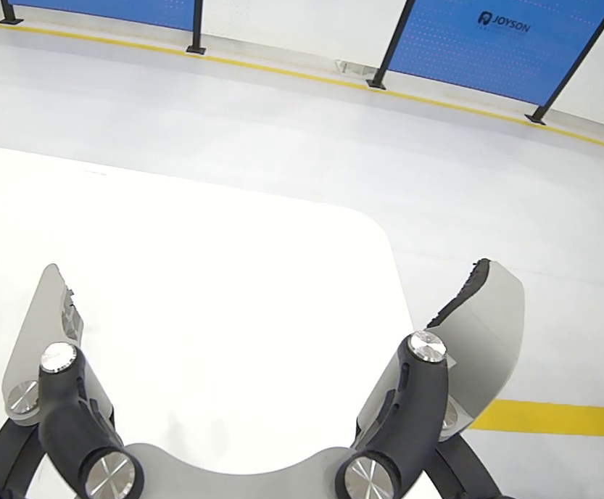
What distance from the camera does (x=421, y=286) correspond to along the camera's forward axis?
139.9 centimetres

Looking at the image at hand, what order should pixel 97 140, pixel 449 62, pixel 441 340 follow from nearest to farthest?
1. pixel 441 340
2. pixel 97 140
3. pixel 449 62

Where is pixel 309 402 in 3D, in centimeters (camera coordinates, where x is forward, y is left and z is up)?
(28.2, -0.5, -12.0)

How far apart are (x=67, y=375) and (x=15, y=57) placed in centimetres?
247.7

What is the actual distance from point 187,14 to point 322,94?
99.1 cm

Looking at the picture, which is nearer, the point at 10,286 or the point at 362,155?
the point at 10,286

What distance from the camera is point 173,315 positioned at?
0.301 meters

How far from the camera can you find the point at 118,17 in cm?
197.7

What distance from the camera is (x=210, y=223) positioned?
1.268 ft

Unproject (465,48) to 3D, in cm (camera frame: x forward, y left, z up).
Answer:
(247.1, -115.1, 142.8)

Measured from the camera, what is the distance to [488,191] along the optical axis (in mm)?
2013

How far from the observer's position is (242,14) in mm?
2112

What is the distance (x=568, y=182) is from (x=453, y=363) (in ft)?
9.423

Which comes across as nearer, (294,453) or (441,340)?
(441,340)

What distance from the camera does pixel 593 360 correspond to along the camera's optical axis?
140.2 centimetres

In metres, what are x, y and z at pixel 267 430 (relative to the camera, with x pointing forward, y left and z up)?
(0.260, 0.026, -0.133)

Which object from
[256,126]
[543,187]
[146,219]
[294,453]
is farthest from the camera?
[543,187]

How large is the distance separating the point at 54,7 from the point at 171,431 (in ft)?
8.876

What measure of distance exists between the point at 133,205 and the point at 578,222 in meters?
2.428

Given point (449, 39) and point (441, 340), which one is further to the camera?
point (449, 39)

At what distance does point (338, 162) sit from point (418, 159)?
54.8cm

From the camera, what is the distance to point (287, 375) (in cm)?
29.2

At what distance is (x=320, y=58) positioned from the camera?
2.383 meters
